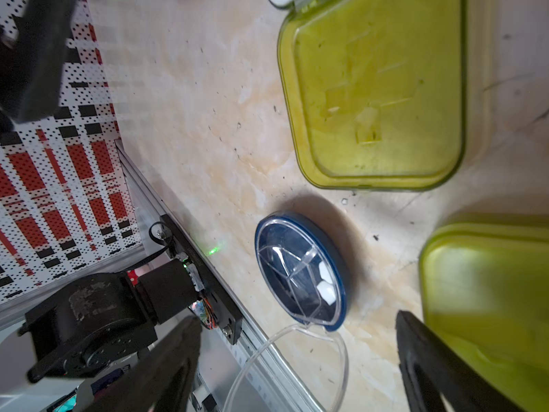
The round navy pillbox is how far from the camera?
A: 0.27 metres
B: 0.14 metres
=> B
